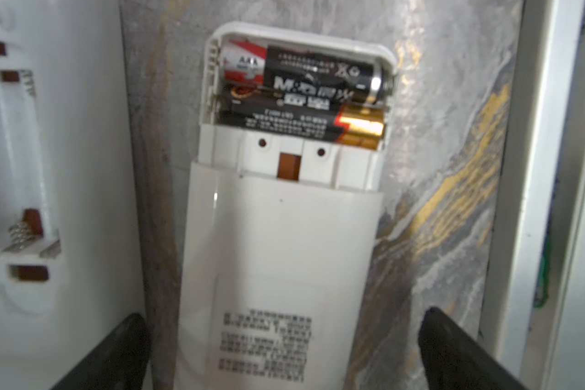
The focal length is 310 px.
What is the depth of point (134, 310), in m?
0.097
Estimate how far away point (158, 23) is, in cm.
9.0
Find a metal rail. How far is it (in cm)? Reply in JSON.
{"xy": [557, 107], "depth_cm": 9.1}
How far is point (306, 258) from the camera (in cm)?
8.4
